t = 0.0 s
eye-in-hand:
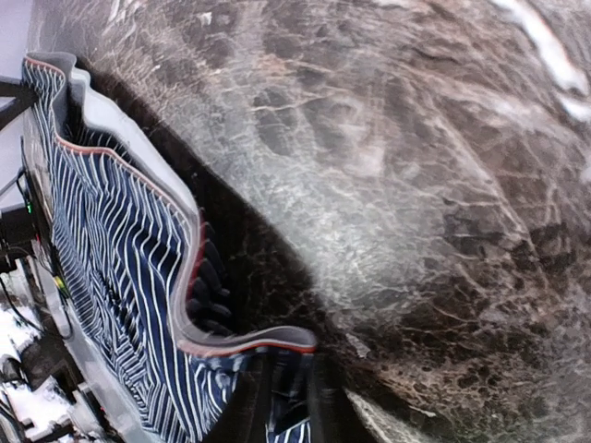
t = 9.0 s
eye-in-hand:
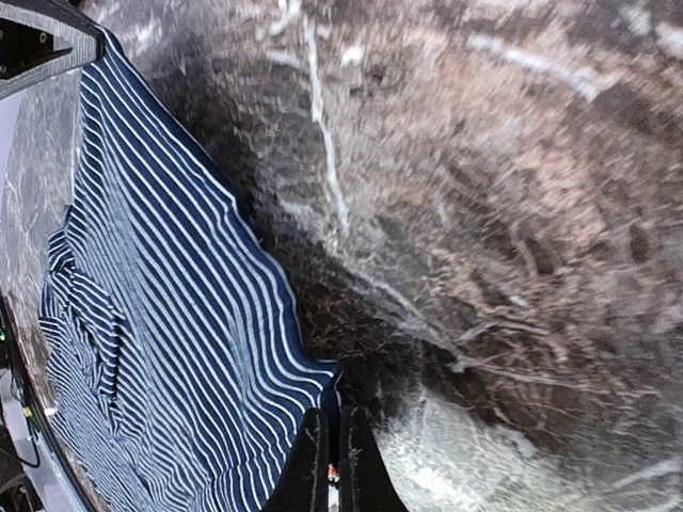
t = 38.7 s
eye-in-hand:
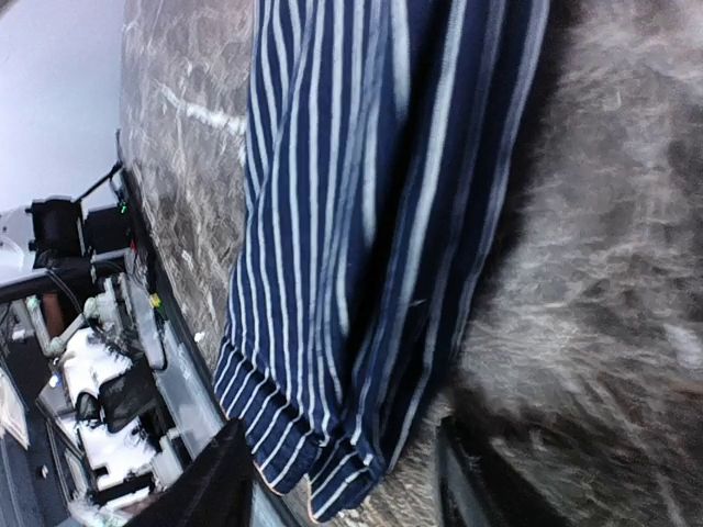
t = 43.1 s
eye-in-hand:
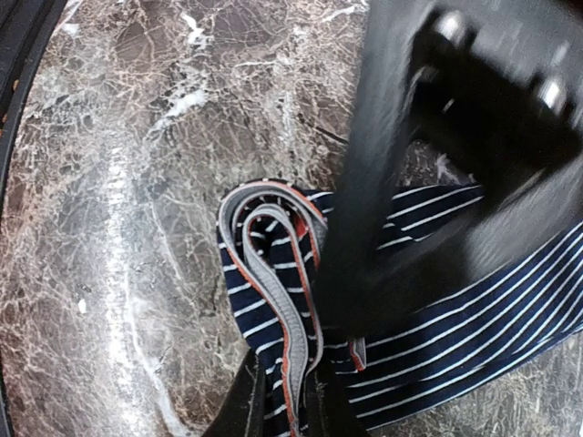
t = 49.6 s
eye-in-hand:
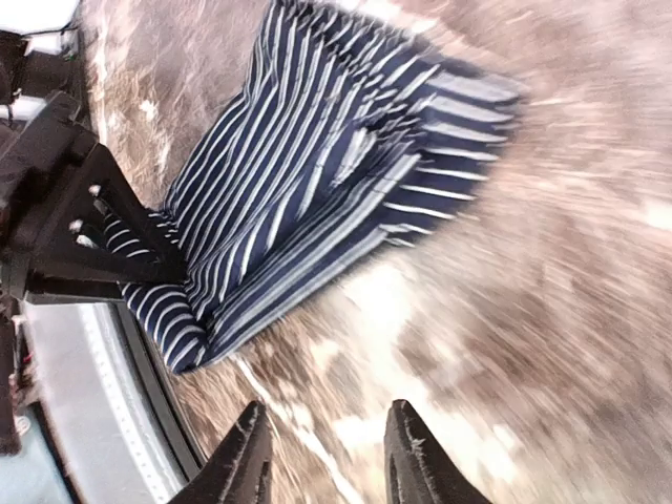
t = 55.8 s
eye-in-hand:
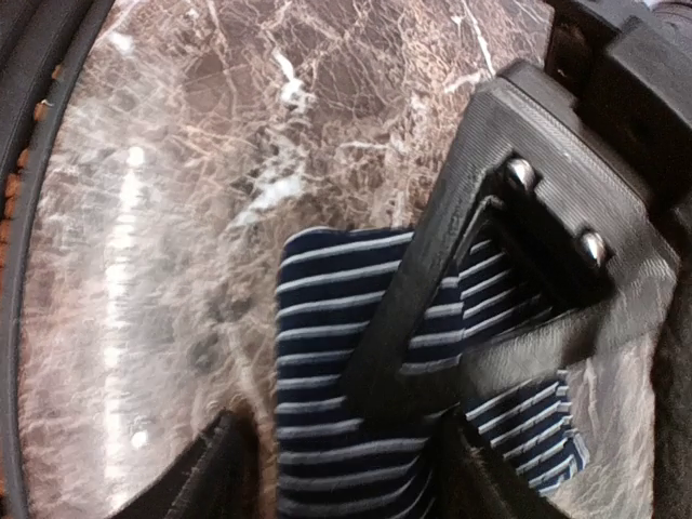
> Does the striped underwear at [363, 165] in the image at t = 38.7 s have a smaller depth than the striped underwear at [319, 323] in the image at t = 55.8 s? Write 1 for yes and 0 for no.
1
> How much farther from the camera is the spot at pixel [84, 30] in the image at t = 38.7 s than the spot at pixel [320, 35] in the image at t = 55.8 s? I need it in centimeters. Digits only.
25.6
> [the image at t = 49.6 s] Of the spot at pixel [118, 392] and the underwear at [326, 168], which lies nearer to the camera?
underwear at [326, 168]
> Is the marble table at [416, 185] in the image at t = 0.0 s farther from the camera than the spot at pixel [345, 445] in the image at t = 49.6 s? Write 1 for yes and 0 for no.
0
